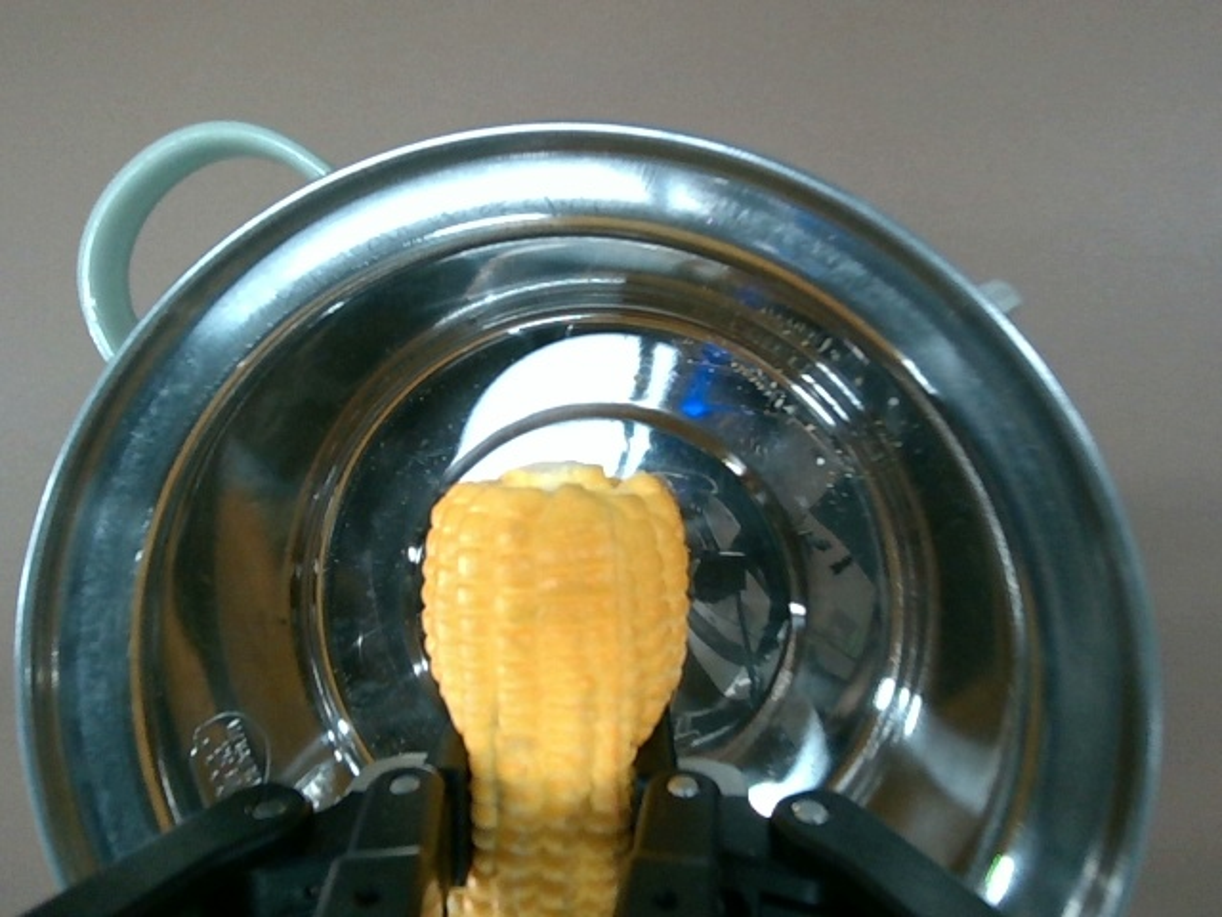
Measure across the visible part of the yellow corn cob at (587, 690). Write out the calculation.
Real size ≈ 4.1 cm
Edge pixels: (442, 690), (673, 690)
Size in the image = 673 − 442 = 231 px
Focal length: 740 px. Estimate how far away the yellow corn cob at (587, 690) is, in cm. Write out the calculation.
Depth = focal length × real size ÷ size in the image = 740 × 4.1 ÷ 231 = 13.1 cm
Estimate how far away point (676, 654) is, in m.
0.135
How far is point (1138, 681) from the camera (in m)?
0.141
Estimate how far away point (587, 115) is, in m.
0.284
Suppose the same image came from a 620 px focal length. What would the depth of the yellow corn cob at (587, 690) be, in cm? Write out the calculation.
Depth = focal length × real size ÷ size in the image = 620 × 4.1 ÷ 231 = 11.0 cm
